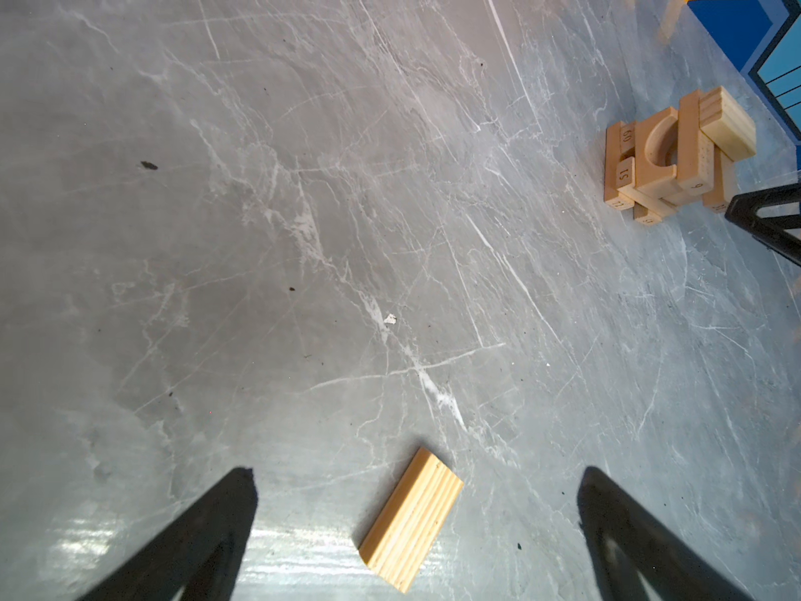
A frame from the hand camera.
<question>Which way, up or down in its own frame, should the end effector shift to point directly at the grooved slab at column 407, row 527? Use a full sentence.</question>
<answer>In the gripper's frame, pointing straight at the grooved slab at column 407, row 527 requires the gripper to move down.</answer>
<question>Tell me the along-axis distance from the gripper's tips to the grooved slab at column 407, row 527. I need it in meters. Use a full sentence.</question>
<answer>In the gripper's forward direction, the gap from the tips to the grooved slab at column 407, row 527 measures 0.048 meters.</answer>
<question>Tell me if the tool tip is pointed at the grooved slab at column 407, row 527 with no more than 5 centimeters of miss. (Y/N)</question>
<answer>N</answer>
